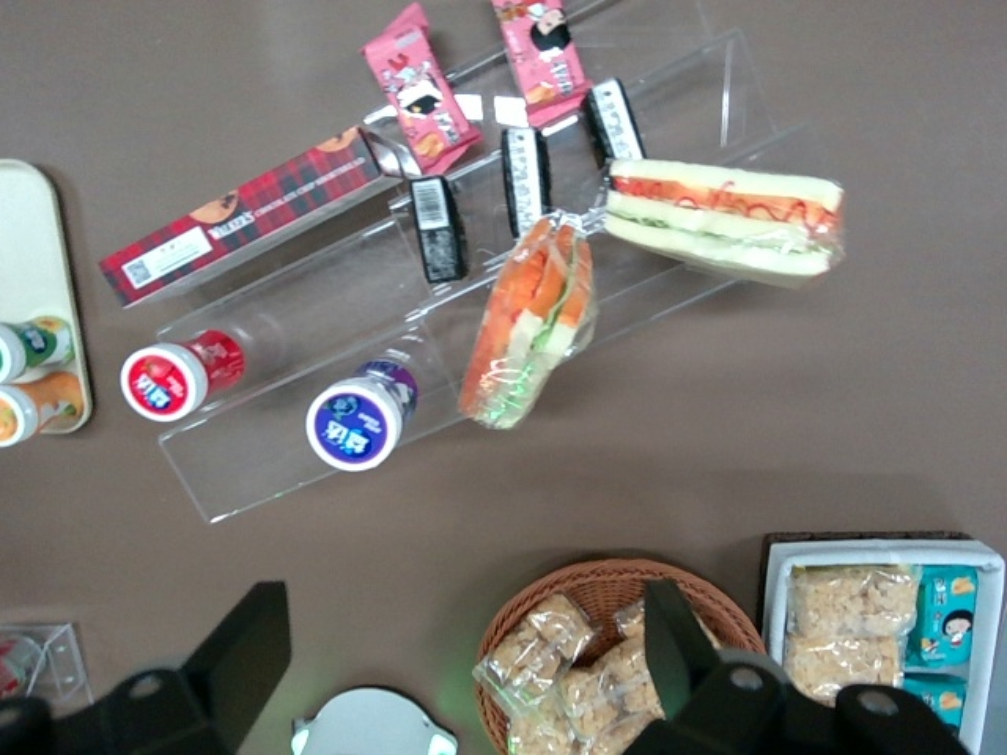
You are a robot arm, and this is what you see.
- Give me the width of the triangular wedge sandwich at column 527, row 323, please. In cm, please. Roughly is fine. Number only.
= 6
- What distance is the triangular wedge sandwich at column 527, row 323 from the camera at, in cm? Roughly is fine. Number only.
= 33
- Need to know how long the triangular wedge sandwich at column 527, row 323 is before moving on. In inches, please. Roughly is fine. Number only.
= 6
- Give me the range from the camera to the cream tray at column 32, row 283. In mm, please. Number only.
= 591
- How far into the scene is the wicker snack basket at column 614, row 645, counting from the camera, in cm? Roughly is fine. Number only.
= 62
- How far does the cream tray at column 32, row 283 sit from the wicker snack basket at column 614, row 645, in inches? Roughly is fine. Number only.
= 27
